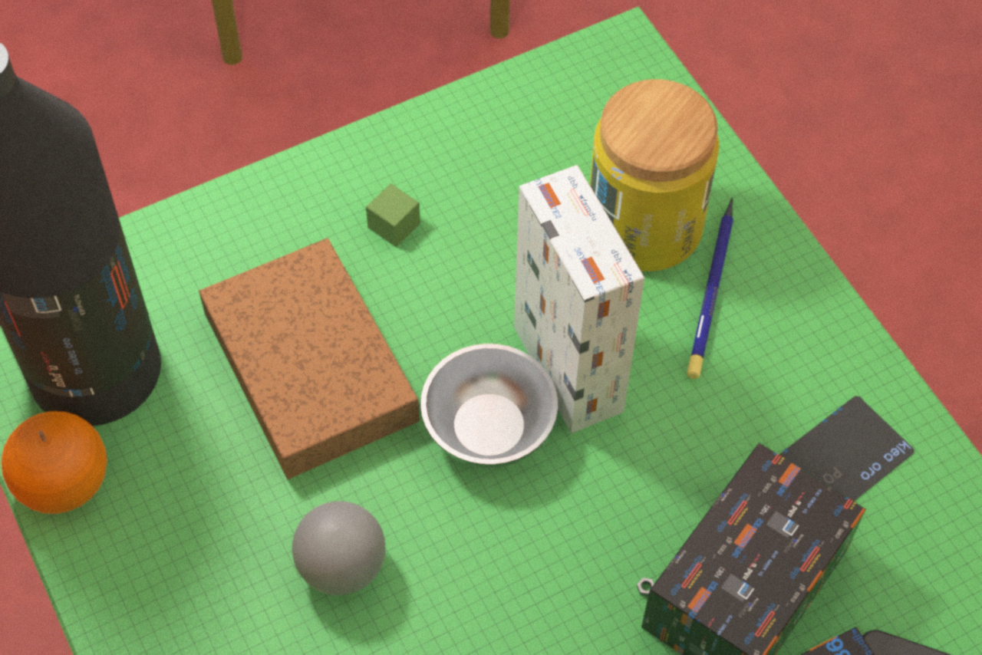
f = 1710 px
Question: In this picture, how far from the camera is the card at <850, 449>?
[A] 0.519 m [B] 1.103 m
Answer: B

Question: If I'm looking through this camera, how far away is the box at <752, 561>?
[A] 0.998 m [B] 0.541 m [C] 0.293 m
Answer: A

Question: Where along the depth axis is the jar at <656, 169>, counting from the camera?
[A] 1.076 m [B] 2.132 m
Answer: A

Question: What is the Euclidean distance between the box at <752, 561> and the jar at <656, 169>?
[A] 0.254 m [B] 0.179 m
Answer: A

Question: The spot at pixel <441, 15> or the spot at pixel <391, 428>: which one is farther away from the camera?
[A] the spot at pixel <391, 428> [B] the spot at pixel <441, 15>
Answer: B

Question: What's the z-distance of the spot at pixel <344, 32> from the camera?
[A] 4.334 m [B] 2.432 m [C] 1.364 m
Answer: B

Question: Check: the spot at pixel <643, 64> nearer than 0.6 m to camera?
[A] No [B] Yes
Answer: A

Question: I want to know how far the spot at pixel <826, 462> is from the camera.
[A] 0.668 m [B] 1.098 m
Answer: B

